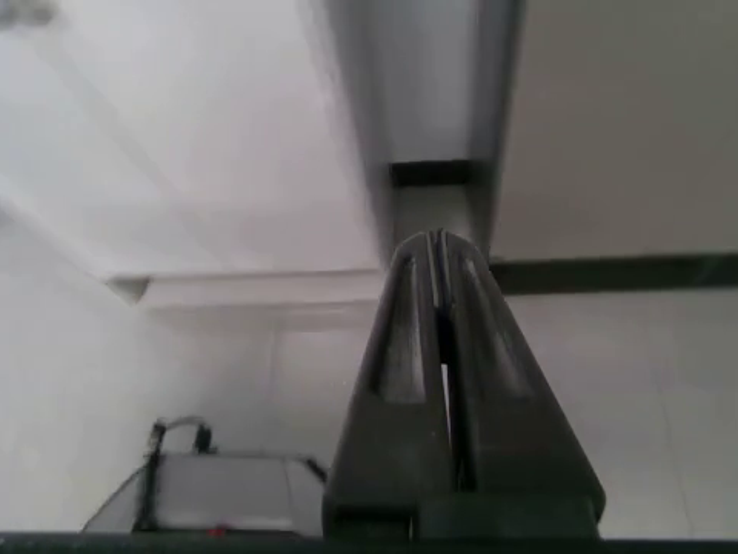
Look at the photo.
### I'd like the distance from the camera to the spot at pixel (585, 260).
Around 41.8 inches.

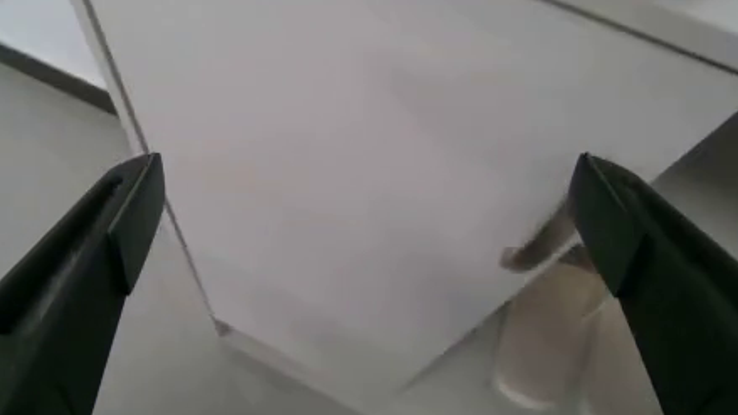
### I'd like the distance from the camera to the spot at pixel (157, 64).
Around 11.7 inches.

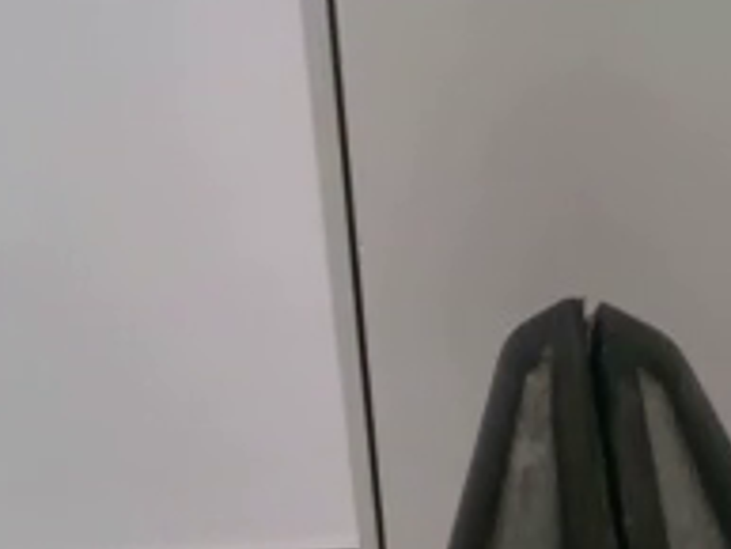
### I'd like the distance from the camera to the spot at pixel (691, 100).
Around 21.3 inches.

